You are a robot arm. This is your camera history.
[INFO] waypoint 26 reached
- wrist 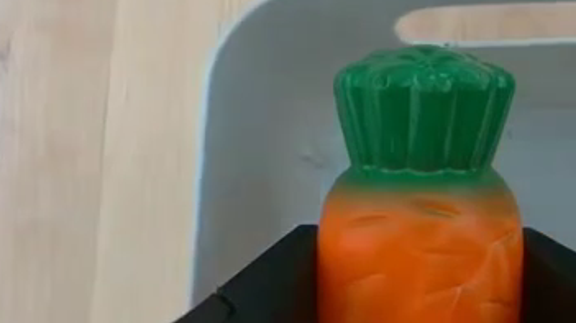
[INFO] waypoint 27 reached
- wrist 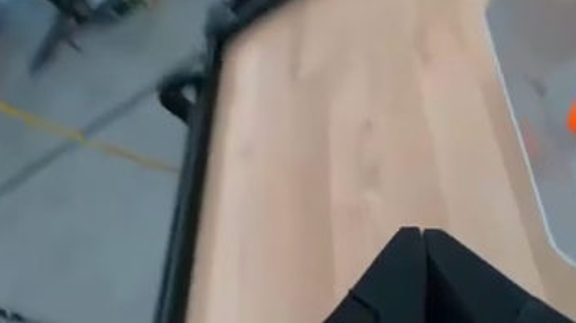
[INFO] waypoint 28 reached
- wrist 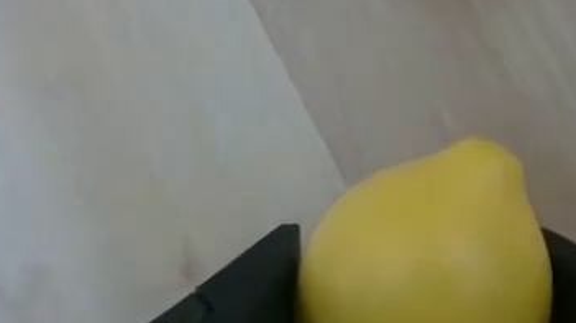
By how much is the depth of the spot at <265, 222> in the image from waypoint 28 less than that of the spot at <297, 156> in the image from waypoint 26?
2.5cm
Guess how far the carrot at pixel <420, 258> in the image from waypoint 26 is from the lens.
8.1cm
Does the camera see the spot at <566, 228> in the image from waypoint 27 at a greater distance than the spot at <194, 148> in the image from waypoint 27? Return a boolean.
false
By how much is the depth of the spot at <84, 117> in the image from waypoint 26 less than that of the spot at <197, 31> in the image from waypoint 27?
298.9cm
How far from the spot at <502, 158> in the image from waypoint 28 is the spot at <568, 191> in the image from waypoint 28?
3.9cm
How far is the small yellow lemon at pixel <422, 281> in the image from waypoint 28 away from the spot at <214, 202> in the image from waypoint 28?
8.2cm
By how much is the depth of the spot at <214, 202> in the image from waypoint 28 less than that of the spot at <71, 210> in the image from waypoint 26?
6.9cm
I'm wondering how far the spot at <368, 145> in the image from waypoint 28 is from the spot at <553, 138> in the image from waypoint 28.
4.3cm
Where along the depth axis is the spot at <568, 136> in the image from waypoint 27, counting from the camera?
30.2cm
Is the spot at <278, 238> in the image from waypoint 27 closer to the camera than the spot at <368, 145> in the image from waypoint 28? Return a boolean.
false
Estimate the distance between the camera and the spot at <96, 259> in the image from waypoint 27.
256.4cm
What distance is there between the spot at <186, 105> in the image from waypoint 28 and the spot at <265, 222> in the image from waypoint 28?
3.8cm
